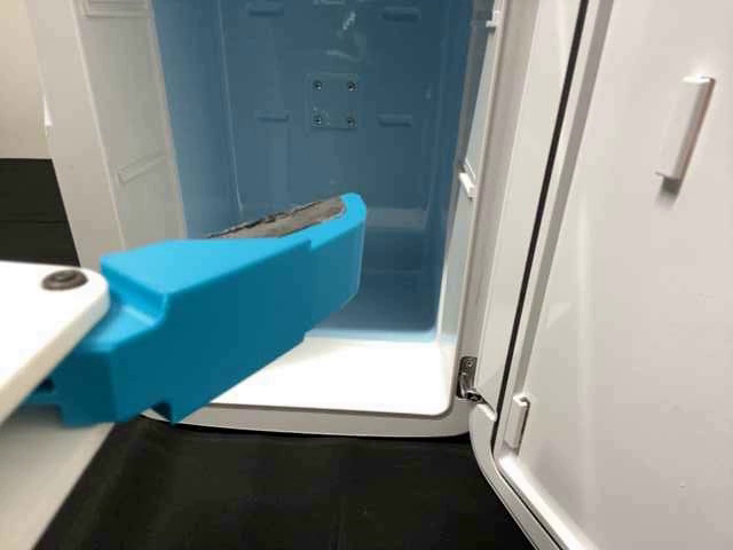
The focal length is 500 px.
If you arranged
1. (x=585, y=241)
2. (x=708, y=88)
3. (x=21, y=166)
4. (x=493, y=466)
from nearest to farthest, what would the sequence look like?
(x=708, y=88) → (x=585, y=241) → (x=493, y=466) → (x=21, y=166)

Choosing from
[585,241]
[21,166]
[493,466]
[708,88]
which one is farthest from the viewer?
[21,166]

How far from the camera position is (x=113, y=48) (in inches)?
10.89

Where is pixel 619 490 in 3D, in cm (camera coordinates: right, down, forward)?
(11.2, 9.7, 22.4)

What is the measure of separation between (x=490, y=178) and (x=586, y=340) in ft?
0.330

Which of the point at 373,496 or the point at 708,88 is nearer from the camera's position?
the point at 708,88

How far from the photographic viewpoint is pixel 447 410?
0.344 meters

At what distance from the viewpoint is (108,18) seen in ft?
0.885

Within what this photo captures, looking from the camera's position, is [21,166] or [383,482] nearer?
[383,482]

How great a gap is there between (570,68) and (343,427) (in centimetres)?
26.5

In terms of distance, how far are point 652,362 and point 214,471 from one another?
0.275 meters

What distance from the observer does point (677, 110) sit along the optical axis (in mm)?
181

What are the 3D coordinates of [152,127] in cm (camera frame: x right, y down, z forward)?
(-13.7, -9.3, 32.2)

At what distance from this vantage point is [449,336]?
1.150ft

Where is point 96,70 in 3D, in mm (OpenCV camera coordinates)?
(-142, -107, 265)

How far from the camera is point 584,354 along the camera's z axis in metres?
0.235

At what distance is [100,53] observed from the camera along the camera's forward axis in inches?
10.50

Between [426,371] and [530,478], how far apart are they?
115 mm

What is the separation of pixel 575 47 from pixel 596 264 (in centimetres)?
9.5

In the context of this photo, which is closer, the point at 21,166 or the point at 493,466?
the point at 493,466

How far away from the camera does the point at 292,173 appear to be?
0.455 m

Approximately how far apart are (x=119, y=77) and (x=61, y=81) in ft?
0.103

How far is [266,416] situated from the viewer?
35.9 centimetres
